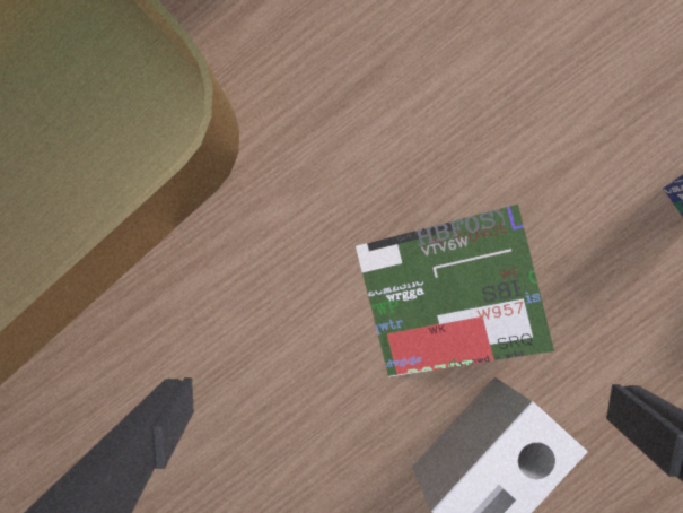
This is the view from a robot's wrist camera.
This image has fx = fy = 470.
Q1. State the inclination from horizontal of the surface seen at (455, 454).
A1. 90°

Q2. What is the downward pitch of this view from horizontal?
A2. 88°

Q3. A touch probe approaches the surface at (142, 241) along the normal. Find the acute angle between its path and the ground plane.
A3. 0°

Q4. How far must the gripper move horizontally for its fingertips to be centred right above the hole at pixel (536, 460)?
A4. 3 in

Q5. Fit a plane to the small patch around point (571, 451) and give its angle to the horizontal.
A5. 0°

